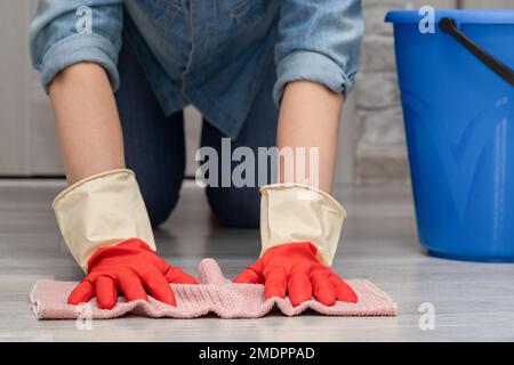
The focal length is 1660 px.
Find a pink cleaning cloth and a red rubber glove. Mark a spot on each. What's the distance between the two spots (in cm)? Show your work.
Pink cleaning cloth: at (208, 300), depth ~ 223.8 cm
Red rubber glove: at (128, 276), depth ~ 222.5 cm
Difference across the image ~ 11.2 cm
Depth difference = 223.8 - 222.5 = 1.3 cm
Total distance = sqrt(difference across the image**2 + depth difference**2) = sqrt(11.2**2 + 1.3**2) = 11.3 cm
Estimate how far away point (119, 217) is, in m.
2.344
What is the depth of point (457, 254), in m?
2.749
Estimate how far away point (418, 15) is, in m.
2.675
